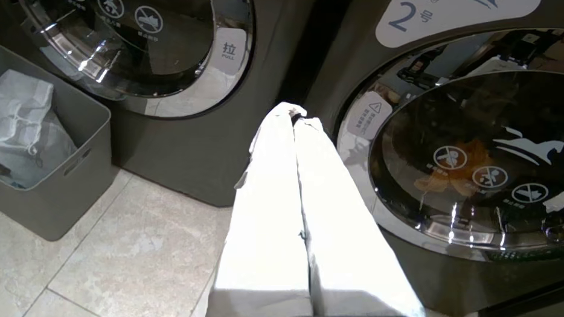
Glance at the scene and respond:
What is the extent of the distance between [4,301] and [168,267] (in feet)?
1.24

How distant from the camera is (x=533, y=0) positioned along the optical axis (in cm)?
48.0

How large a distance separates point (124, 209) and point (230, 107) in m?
0.50

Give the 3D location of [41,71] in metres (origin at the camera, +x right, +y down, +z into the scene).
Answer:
(-0.564, -0.204, 0.887)

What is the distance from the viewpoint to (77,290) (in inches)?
37.05

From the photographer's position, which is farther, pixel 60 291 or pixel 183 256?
pixel 183 256

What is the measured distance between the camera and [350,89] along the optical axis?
2.214 ft

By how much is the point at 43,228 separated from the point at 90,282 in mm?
177

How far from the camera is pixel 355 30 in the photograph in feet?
1.97

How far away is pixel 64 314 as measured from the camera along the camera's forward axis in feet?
2.97

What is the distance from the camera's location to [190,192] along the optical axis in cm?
113.2

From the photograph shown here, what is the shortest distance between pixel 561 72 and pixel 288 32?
388mm

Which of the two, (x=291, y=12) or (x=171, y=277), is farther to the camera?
(x=171, y=277)

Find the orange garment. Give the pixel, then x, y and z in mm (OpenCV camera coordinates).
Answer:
[455,166], at (308, 14, 733)

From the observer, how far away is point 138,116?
0.92 meters

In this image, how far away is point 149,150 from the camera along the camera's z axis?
3.369 feet

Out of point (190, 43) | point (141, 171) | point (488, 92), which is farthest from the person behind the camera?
point (141, 171)

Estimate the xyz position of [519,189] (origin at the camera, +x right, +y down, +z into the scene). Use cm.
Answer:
(41.6, 5.4, 72.5)
